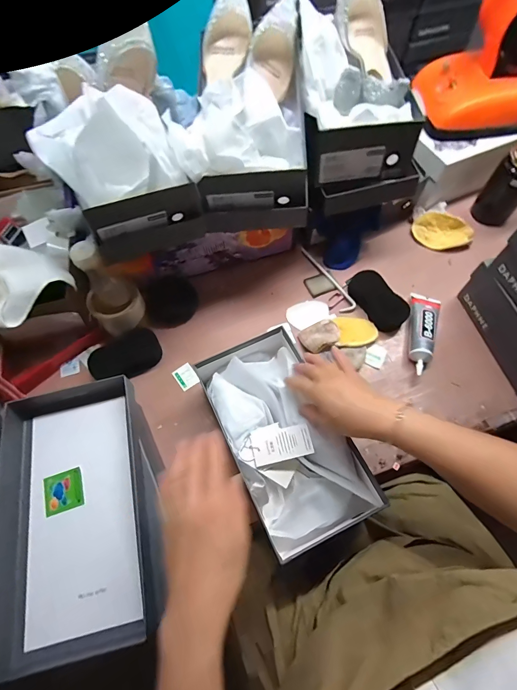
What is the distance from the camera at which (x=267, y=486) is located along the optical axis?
45.9 centimetres

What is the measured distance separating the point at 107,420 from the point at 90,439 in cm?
4.0

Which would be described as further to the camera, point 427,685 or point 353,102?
point 353,102

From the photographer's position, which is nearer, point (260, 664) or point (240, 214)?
point (260, 664)

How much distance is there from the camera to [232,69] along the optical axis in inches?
22.16

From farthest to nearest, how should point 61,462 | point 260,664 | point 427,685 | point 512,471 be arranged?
point 61,462 → point 260,664 → point 512,471 → point 427,685

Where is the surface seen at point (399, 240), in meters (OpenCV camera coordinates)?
(0.294, -0.214, 0.718)

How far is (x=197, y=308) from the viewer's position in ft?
2.24

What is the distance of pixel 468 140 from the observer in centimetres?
68.7

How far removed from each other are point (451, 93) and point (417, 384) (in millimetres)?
553

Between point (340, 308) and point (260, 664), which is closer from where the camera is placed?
point (260, 664)

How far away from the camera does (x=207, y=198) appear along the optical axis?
51.7 centimetres

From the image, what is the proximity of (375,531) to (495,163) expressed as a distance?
0.71 m

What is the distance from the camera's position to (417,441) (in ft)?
1.16

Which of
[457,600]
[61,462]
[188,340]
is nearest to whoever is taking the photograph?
[457,600]

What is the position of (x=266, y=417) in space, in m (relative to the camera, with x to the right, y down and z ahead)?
(0.012, 0.106, 0.476)

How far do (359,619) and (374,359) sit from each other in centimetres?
38.9

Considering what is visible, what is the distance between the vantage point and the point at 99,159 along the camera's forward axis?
39.8 centimetres

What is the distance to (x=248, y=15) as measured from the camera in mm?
550

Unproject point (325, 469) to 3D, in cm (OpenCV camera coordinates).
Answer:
(9.0, 16.8, 44.0)

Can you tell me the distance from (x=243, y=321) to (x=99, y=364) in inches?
10.92

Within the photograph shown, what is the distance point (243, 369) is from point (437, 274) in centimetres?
45.7

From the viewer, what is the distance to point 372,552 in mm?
402
